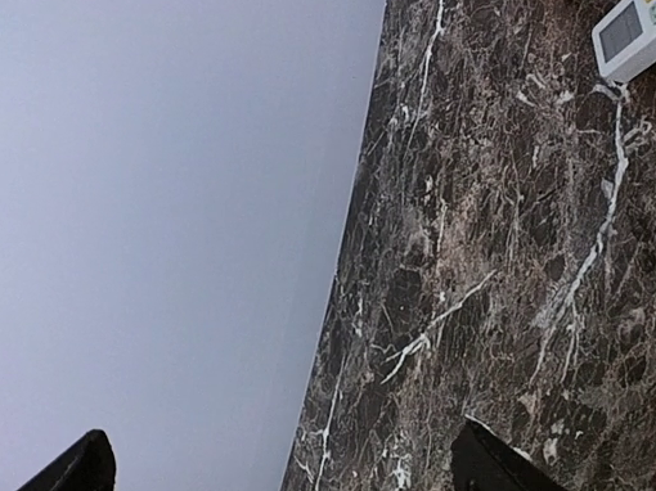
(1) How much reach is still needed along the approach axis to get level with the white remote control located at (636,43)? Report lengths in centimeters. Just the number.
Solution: 13.2
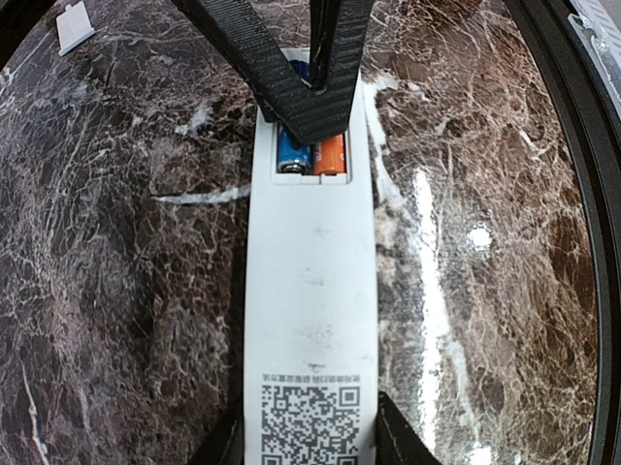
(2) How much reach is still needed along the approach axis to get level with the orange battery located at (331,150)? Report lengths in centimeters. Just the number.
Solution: 3.7
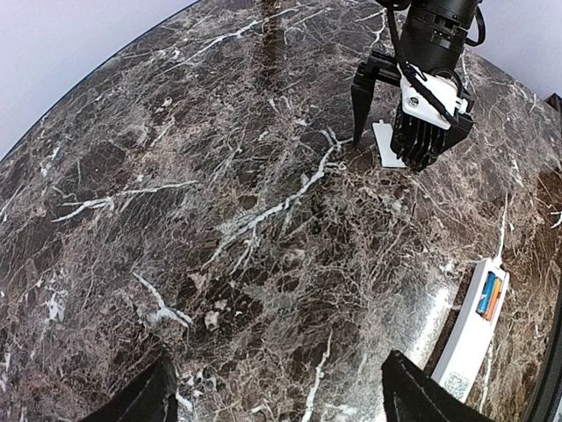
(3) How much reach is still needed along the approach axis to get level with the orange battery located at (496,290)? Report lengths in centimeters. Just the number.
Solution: 11.5
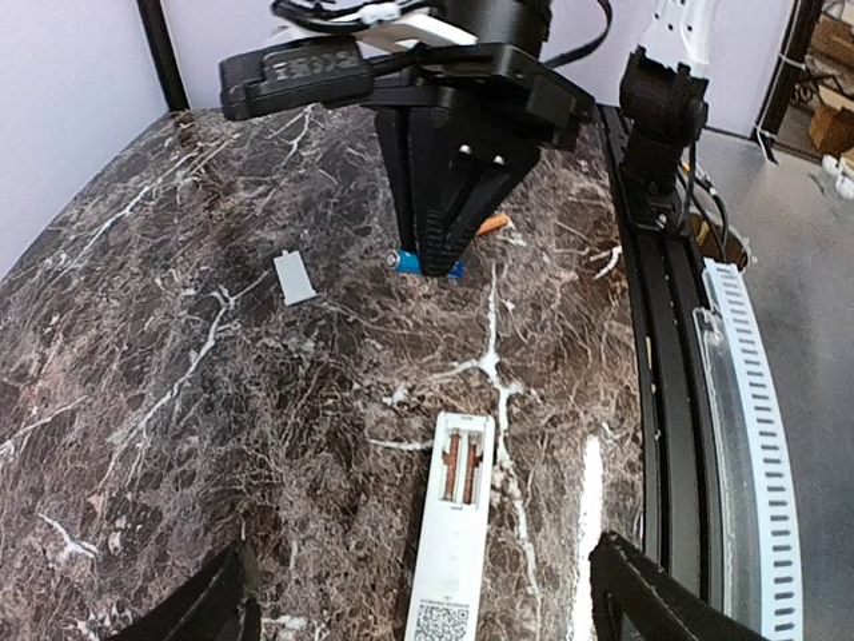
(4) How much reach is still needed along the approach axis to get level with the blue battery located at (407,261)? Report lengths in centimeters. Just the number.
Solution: 14.8
